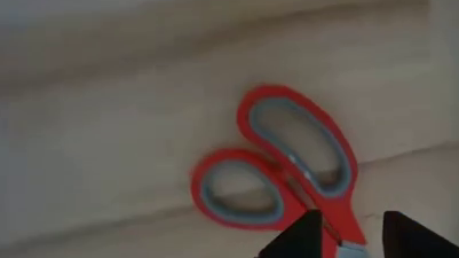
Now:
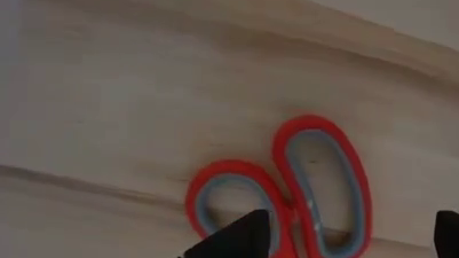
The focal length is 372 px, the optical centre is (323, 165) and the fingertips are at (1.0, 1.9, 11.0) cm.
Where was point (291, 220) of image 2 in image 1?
[284, 178]
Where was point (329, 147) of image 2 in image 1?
[287, 107]
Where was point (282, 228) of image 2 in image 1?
[279, 187]
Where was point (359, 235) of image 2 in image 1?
[347, 169]
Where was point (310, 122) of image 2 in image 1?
[260, 92]
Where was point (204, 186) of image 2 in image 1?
[202, 183]
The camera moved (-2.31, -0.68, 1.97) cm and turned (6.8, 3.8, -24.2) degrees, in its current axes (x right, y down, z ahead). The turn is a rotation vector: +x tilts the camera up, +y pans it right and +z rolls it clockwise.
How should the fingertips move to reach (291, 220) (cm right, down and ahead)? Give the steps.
Match in image 1: (284, 178)
Lens distortion: small
With the camera's turn undone = (284, 178) rotated by (-6.8, -3.8, 24.2) degrees = (248, 199)
Parallax in x = 248 - 291 = -43 px
Pixels from centre = 248 - 323 = -75 px
Depth = (focal length · move right - pixels from centre · move ahead) / parallax = (372 · (-2.31) - (-75) · 1.97) / (-43) = (-859.32 - (-147.75)) / (-43) = -711.57 / (-43) = 16.5 cm
Right of the camera = (x - centre x) · depth / focal length = (291 - 323) · 16.5 / 372 = -1.4 cm
Down from the camera = (y - centre y) · depth / focal length = (220 - 165) · 16.5 / 372 = 2.4 cm
From the fingertips = (right, down, depth) - fingertips = (-1.4, 2.4, 16.5) - (1.0, 1.9, 11.0) = (-2.4, 0.5, 5.5) cm
Would the fingertips close on that exact spot? no
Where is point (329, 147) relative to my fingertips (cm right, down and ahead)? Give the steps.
Match in image 1: (287, 107)
Lens distortion: small
With the camera's turn undone = (287, 107) rotated by (-6.8, -3.8, 24.2) degrees = (281, 135)
Parallax in x = 281 - 329 = -48 px
Pixels from centre = 281 - 323 = -42 px
Depth = (focal length · move right - pixels from centre · move ahead) / parallax = (372 · (-2.31) - (-42) · 1.97) / (-48) = (-859.32 - (-82.74)) / (-48) = -776.58 / (-48) = 16.2 cm
Right of the camera = (x - centre x) · depth / focal length = (329 - 323) · 16.2 / 372 = 0.3 cm
Down from the camera = (y - centre y) · depth / focal length = (147 - 165) · 16.2 / 372 = -0.8 cm
From the fingertips = (right, down, depth) - fingertips = (0.3, -0.8, 16.2) - (1.0, 1.9, 11.0) = (-0.7, -2.7, 5.2) cm
Would the fingertips close on that exact spot? no
